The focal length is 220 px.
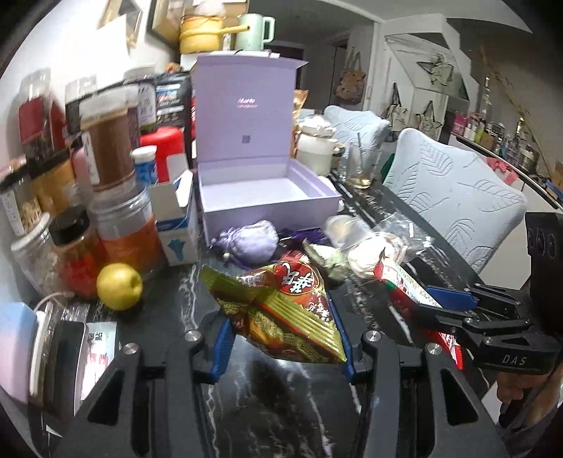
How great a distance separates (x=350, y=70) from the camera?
175.5 cm

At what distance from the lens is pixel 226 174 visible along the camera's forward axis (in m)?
0.468

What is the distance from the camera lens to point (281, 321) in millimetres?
89

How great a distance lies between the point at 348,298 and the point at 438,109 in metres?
2.881

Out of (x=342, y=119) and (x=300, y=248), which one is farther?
(x=342, y=119)

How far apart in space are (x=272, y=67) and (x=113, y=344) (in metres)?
0.548

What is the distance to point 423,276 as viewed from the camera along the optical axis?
0.289 meters

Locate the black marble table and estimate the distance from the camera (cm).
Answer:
[281,404], 14.8 cm

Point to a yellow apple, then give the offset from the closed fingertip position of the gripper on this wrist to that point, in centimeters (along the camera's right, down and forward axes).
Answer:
[119,285], offset (-16.9, 1.5, 4.6)

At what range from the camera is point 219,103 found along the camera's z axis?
0.372 metres

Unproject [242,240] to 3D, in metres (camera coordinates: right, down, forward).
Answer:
(-0.048, 0.003, 0.275)

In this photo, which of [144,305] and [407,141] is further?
[407,141]

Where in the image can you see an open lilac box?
(267, 197)

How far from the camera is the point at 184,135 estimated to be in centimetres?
39.2

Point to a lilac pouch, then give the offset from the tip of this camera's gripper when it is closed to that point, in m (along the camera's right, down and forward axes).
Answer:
(253,240), offset (-0.034, -0.033, 0.146)

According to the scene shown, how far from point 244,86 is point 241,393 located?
0.507m

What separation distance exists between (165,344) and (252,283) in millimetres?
159

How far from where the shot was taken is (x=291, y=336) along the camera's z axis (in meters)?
0.085

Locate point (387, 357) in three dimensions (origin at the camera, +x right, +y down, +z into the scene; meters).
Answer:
(0.038, 0.042, 0.061)

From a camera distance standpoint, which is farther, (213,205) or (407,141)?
(407,141)

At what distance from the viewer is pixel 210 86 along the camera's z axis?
345 mm
